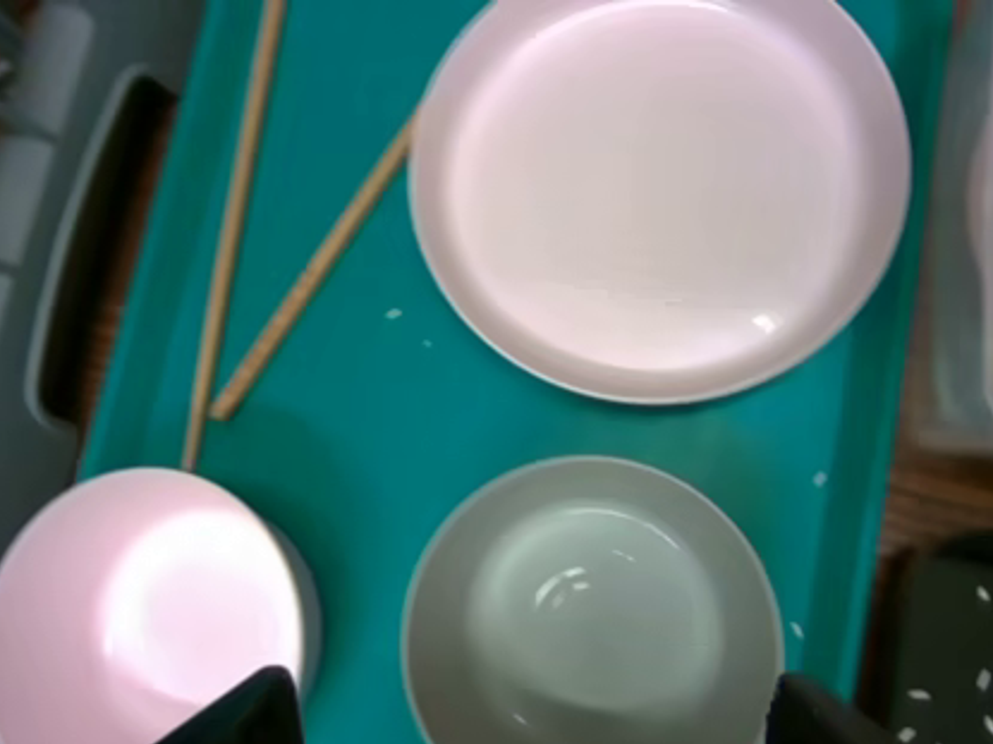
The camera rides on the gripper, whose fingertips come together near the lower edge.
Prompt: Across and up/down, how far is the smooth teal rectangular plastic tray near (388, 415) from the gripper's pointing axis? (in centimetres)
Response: Left: 5.8 cm, then down: 5.4 cm

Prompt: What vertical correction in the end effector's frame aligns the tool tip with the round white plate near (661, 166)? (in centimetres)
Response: Up: 3.8 cm

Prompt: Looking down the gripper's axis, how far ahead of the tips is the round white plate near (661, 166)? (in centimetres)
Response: Roughly 25.0 cm

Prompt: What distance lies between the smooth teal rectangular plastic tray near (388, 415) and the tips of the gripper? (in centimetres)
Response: Roughly 22.8 cm

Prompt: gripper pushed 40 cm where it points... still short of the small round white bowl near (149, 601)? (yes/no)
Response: No

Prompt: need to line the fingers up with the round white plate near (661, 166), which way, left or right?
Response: Right

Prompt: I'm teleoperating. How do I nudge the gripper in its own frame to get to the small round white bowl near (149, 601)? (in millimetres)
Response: Left: 150 mm, then down: 117 mm, then forward: 174 mm

